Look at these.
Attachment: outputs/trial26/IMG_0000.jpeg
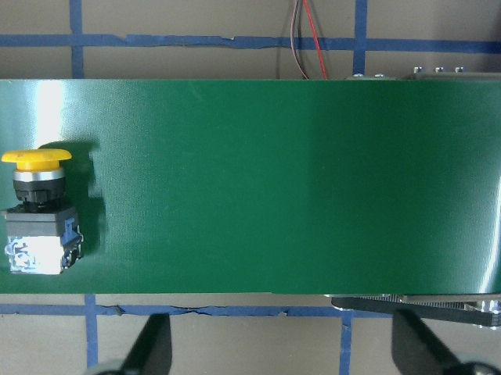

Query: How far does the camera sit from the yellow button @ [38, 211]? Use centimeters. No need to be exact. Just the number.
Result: 23
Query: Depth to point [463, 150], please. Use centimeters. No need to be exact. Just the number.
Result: 25
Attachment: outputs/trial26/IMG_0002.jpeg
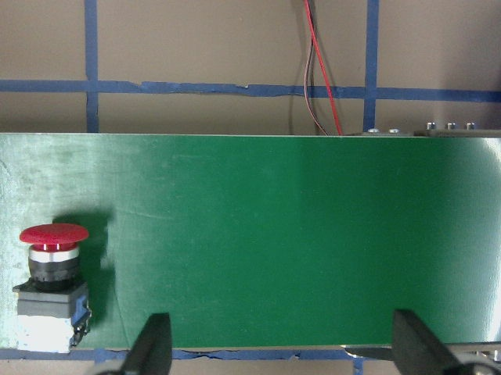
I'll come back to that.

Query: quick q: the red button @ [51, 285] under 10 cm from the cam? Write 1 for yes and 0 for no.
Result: 0
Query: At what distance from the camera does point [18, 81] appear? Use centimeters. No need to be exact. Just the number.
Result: 30
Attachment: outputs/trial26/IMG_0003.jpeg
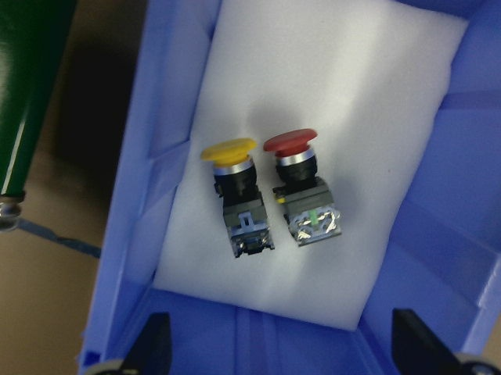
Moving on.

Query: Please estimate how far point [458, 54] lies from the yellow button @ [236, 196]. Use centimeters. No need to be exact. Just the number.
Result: 20
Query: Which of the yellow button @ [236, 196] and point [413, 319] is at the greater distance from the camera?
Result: yellow button @ [236, 196]
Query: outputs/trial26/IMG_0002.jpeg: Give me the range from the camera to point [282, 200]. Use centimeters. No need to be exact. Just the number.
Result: 25
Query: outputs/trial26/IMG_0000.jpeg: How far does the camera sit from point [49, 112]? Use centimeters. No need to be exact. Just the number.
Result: 25
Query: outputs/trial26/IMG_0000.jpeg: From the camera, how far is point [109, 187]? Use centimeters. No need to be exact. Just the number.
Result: 25
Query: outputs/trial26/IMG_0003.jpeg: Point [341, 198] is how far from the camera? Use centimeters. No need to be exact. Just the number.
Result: 29
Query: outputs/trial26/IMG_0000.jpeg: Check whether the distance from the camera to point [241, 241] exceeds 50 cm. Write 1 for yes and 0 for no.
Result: 0
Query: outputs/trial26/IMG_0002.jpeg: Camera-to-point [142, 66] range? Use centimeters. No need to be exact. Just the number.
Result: 30
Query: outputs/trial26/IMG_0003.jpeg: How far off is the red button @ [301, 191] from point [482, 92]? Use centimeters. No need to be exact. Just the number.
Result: 14
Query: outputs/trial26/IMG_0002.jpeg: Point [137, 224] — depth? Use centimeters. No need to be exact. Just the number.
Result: 25
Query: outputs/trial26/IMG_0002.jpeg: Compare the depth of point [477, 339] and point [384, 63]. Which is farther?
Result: point [384, 63]
